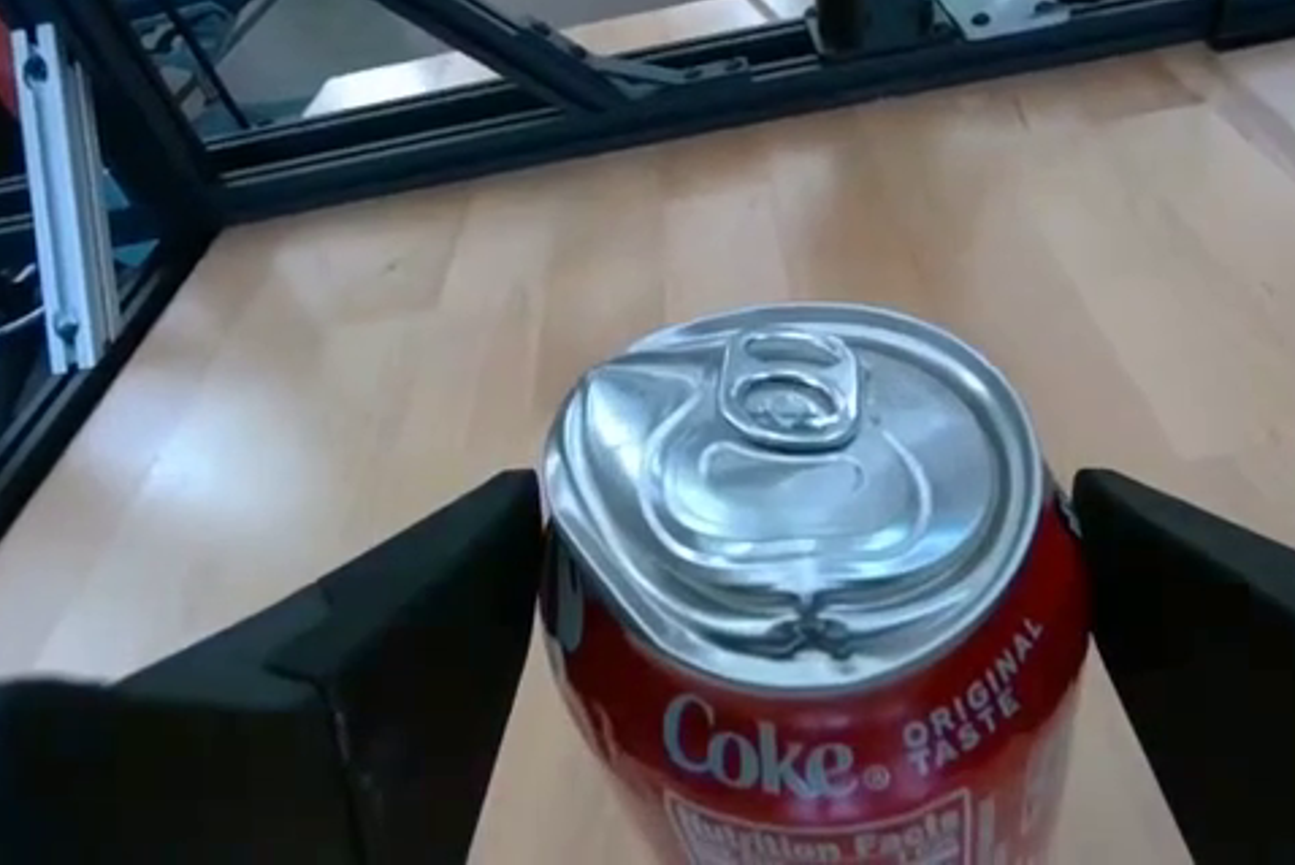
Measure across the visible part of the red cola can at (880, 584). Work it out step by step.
True size ~ 5.7 cm
Opposite edges: (545, 584), (1085, 584)
Size in pixels = 1085 - 545 = 540 px
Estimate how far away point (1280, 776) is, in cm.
7.2
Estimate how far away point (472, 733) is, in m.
0.082
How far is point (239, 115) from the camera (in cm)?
49.1
